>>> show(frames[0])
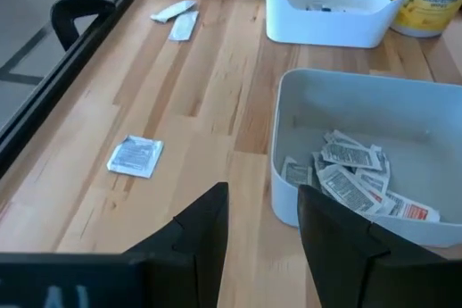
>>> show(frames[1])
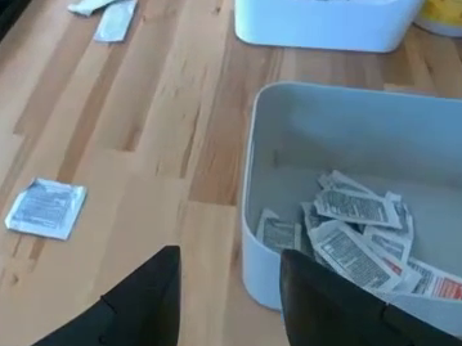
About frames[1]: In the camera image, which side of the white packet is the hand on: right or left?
right
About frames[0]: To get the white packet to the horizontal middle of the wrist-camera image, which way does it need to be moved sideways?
right
